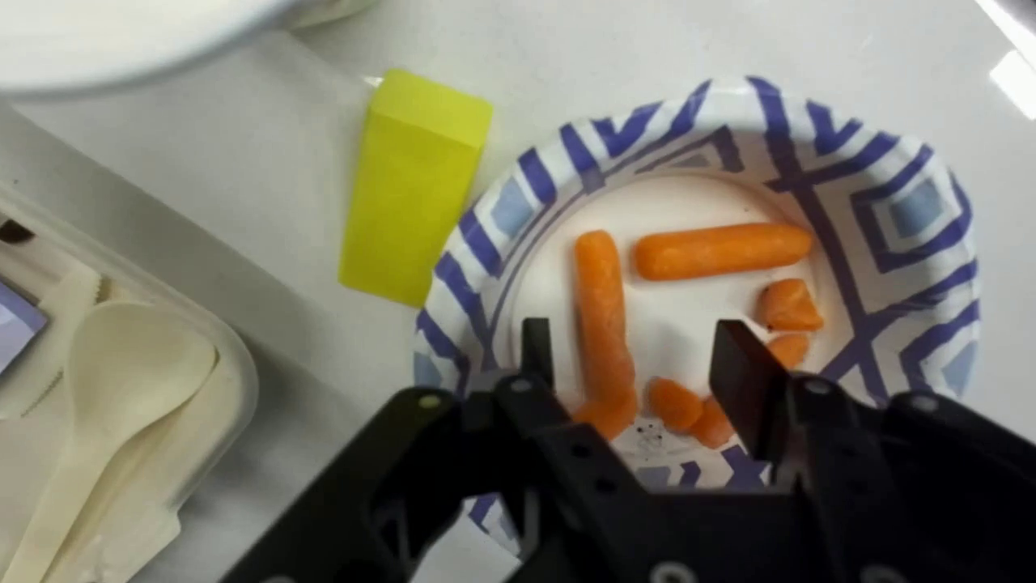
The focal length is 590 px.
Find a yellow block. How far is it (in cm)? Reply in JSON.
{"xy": [426, 126], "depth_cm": 15.2}
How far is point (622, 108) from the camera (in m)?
0.17
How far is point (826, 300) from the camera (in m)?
0.18
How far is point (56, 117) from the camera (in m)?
0.17
